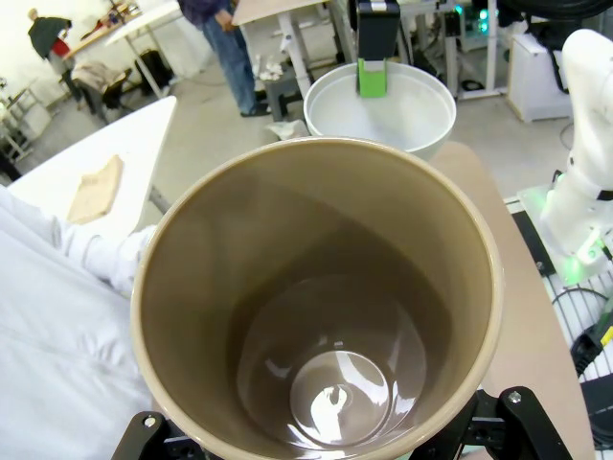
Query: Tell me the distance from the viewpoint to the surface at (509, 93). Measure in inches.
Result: 73.3 in
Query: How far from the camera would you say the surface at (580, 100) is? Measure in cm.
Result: 39.0 cm
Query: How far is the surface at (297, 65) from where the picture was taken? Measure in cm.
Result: 165.0 cm
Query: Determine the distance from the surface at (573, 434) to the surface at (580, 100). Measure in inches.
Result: 18.8 in
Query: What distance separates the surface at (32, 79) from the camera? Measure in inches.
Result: 132.4 in
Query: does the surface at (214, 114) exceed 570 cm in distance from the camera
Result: no
